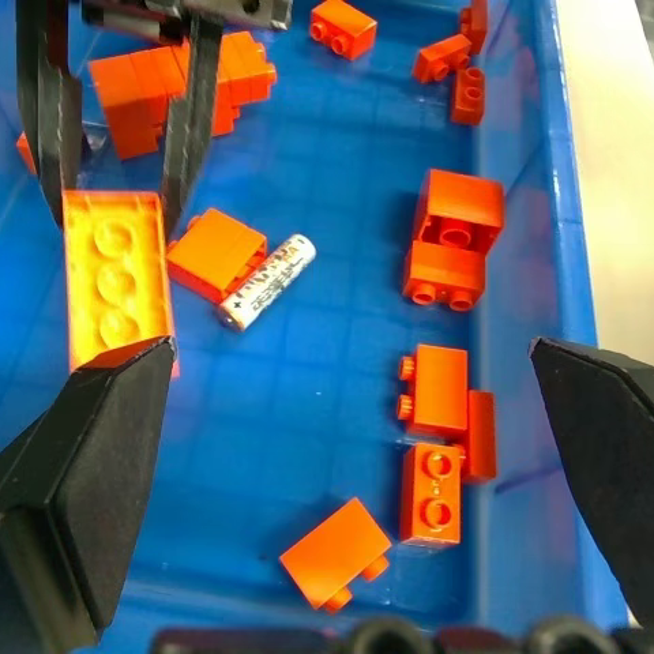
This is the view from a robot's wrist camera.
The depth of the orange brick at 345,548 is 0.159m.
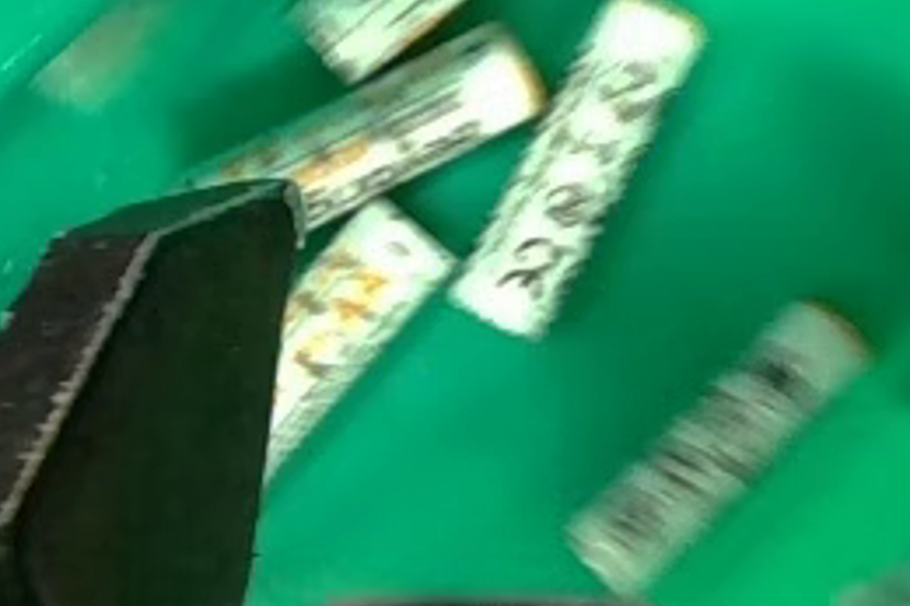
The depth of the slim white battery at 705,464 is 0.194m.
